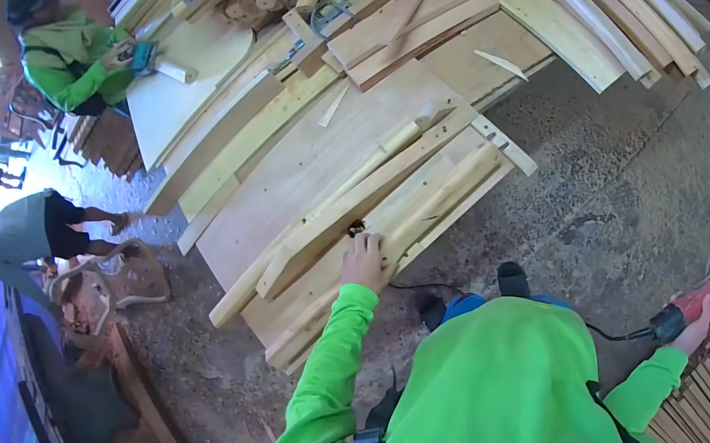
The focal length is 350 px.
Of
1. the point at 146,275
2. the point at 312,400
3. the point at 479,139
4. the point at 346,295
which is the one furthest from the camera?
the point at 146,275

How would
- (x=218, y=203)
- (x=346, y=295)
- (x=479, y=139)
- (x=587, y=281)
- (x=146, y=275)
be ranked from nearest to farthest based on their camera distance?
(x=346, y=295) → (x=479, y=139) → (x=218, y=203) → (x=587, y=281) → (x=146, y=275)

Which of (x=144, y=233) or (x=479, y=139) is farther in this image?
(x=144, y=233)

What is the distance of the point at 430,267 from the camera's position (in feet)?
4.87

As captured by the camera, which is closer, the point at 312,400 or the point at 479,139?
the point at 312,400

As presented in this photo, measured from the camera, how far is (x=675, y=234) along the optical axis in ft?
3.44

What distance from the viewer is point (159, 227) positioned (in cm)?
201.4

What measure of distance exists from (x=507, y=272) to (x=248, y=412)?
1556 mm

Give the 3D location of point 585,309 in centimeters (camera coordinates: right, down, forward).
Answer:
(96.0, 36.4, 120.8)

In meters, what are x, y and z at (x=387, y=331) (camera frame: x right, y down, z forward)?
(0.134, 0.476, 1.470)

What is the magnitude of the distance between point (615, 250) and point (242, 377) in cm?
194.8

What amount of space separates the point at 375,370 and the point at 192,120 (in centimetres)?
124.7

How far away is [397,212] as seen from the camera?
2.280 ft

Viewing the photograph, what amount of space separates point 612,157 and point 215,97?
1.56m

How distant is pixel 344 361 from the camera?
0.50 m

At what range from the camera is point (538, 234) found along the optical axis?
4.271 ft

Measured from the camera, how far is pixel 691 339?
33.2cm

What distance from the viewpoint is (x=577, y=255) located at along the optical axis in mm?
1222

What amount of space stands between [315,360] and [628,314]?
1361mm

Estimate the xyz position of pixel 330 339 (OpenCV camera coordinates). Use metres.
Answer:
(-0.043, 0.184, 0.528)

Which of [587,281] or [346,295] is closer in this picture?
[346,295]

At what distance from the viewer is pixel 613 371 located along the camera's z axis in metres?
1.17

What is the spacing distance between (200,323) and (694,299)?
2.12 m
